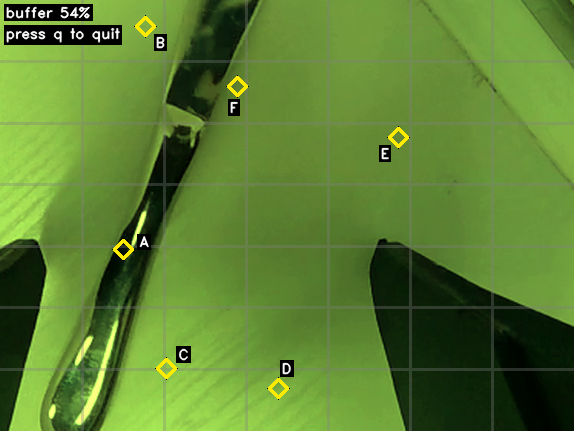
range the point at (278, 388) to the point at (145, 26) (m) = 0.10
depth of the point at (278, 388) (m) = 0.16
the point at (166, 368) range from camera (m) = 0.16
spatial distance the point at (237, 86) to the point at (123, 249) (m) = 0.05
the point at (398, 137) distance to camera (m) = 0.15
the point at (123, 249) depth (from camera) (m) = 0.15
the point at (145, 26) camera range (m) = 0.14
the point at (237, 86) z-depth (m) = 0.14
